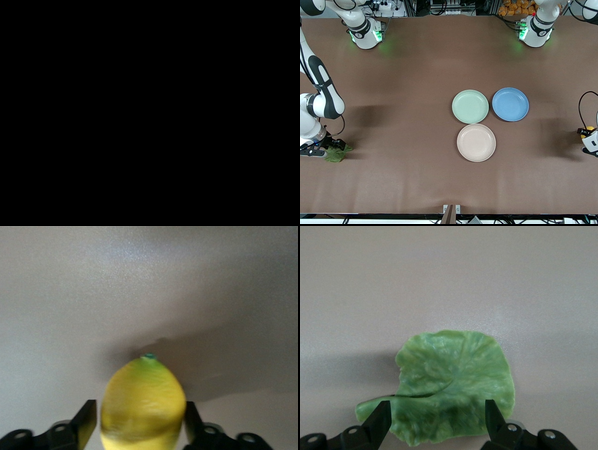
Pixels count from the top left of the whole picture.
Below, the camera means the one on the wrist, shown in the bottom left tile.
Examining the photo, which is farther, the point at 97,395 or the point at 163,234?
the point at 97,395

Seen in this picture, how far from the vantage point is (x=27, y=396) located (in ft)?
0.706

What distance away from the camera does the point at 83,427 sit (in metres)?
0.125

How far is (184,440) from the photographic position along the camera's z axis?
199 millimetres

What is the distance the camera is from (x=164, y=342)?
150 millimetres

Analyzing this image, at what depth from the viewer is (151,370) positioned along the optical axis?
0.133 m

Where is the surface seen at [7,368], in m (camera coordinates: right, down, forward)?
(-0.147, 0.032, 0.200)

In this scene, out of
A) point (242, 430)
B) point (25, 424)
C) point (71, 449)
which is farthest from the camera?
point (25, 424)

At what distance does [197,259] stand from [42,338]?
0.145 meters

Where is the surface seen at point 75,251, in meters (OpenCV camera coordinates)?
(-0.050, -0.059, 0.131)

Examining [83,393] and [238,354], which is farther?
[83,393]

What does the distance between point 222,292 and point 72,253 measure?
0.343ft

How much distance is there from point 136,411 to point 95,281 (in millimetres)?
93

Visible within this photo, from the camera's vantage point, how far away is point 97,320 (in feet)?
0.501

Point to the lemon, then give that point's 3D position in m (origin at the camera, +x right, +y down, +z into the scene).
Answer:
(143, 404), at (-0.003, 0.042, 0.119)

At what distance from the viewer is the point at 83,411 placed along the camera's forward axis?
5.23 inches

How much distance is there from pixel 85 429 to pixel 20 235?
0.460 feet

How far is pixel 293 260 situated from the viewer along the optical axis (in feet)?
0.358
